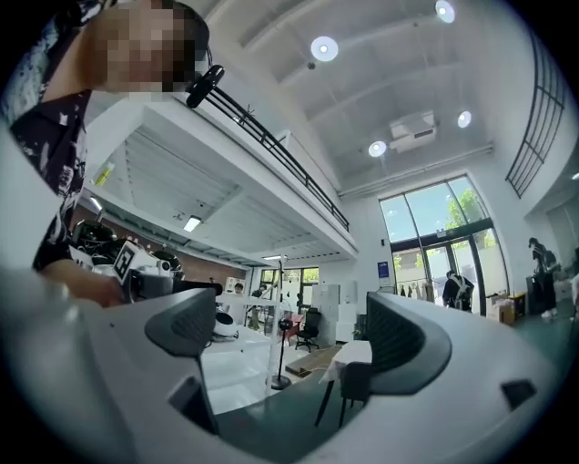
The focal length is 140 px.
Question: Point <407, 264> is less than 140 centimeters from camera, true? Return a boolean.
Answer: False

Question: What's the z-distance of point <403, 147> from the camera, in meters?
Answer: Depth: 3.162 meters.

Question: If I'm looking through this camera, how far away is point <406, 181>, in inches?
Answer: I'd estimate 149.0 inches.

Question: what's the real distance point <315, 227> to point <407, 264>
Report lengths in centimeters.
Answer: I'd say 338.0 centimeters.

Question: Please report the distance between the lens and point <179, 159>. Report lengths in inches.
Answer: It's 57.5 inches away.

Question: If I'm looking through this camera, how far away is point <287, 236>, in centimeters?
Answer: Maybe 368.9 centimeters.

